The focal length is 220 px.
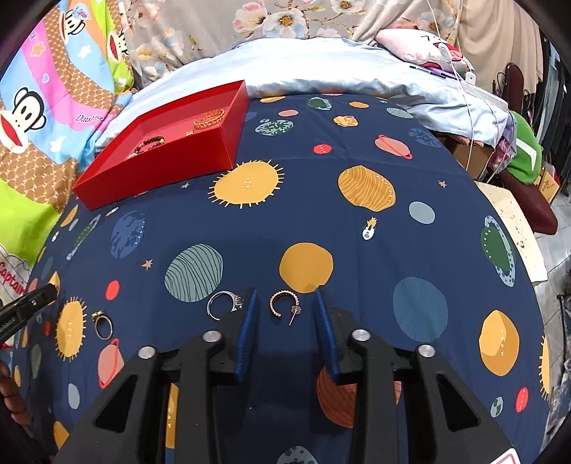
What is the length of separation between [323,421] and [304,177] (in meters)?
0.18

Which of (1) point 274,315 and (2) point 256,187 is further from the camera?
(2) point 256,187

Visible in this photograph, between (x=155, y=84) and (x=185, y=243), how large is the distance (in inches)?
38.24

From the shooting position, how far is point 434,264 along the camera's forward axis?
12.8 cm

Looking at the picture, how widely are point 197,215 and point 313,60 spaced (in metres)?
0.62

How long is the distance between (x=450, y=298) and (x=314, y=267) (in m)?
0.10

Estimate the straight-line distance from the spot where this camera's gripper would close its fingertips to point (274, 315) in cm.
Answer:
1.3

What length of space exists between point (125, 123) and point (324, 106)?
0.45 m

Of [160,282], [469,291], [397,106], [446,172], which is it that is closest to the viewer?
[469,291]

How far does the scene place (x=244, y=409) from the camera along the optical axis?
9.2 centimetres

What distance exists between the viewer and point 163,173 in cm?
20.5

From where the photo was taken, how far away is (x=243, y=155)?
23.0cm

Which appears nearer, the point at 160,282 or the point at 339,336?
the point at 339,336

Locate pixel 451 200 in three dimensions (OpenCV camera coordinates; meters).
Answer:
(0.153, -0.037, 0.161)

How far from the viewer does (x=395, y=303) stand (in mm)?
117

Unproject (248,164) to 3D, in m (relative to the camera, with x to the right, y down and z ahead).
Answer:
(-0.040, -0.078, 0.217)

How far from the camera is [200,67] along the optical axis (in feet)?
2.29

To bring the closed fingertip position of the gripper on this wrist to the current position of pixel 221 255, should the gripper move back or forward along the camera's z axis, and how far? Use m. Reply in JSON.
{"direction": "forward", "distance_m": 0.024}

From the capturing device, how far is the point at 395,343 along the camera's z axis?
0.10 meters

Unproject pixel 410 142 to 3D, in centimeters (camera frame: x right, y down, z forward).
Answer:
(15.3, -12.0, 22.3)

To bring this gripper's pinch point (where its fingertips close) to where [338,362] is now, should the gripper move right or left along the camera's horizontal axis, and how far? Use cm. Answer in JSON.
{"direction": "right", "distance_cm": 1.7}

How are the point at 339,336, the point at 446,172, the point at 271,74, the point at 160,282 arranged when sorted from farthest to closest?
the point at 271,74
the point at 446,172
the point at 160,282
the point at 339,336

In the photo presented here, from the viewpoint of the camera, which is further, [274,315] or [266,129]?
[266,129]

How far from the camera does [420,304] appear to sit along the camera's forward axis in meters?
0.11

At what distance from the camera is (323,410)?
8.8 cm

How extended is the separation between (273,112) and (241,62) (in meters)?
0.52

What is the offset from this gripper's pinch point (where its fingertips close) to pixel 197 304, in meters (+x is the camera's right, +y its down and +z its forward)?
(-0.059, 0.005, 0.003)
